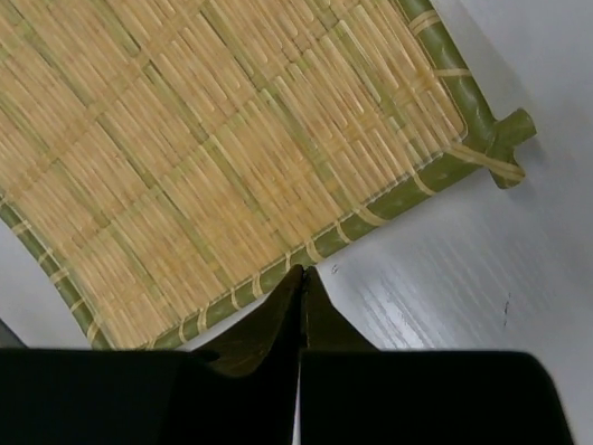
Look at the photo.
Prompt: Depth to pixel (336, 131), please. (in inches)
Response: I'd estimate 6.5 inches.

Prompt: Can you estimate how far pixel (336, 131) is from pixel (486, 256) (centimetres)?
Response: About 7.6 centimetres.

